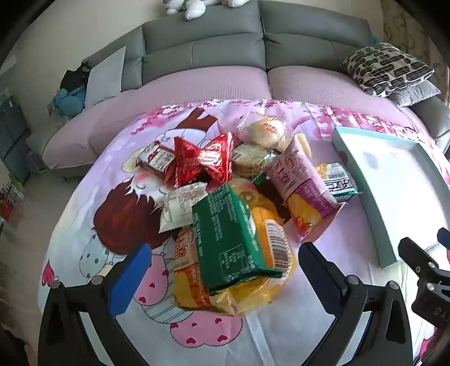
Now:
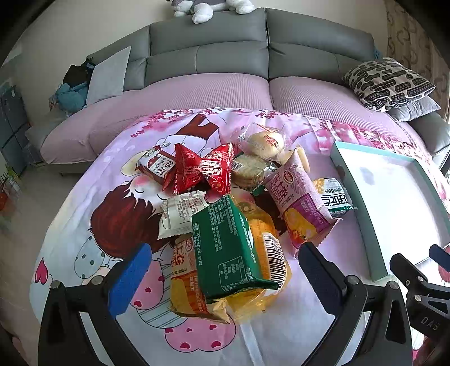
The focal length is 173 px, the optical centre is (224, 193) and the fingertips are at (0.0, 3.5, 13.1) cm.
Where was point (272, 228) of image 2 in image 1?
[275, 215]
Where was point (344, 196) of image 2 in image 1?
[348, 181]
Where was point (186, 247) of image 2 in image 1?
[187, 239]
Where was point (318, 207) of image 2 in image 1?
[322, 192]
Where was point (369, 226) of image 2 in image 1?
[375, 211]
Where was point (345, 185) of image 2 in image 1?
[349, 169]
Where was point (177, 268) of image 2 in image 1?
[179, 261]
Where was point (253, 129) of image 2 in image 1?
[252, 118]
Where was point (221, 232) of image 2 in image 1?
[221, 220]
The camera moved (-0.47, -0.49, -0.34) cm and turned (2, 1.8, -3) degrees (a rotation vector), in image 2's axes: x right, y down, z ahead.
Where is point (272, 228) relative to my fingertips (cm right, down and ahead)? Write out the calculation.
Same point in image 1: (275, 215)
Lens distortion: small
Without the rotation = (275, 215) rotated by (-2, -1.8, 3) degrees = (268, 223)
Shift in y = 223 - 228 = -5 px, too small to triangulate
Depth ~ 14.9 cm
Right of the camera ~ 4.3 cm
Down from the camera ~ 3.1 cm
From the fingertips = (right, down, depth) - fingertips = (4.3, 3.1, 14.9) - (0.0, 3.5, 13.1) = (4.3, -0.4, 1.8) cm
Would the fingertips close on that exact spot? no
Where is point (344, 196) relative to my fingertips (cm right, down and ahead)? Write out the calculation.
Same point in image 1: (348, 181)
Lens distortion: too large to triangulate
Depth ~ 18.0 cm
Right of the camera ~ 15.1 cm
Down from the camera ~ 0.4 cm
From the fingertips = (right, down, depth) - fingertips = (15.1, 0.4, 18.0) - (0.0, 3.5, 13.1) = (15.1, -3.1, 4.9) cm
Would the fingertips close on that exact spot? no
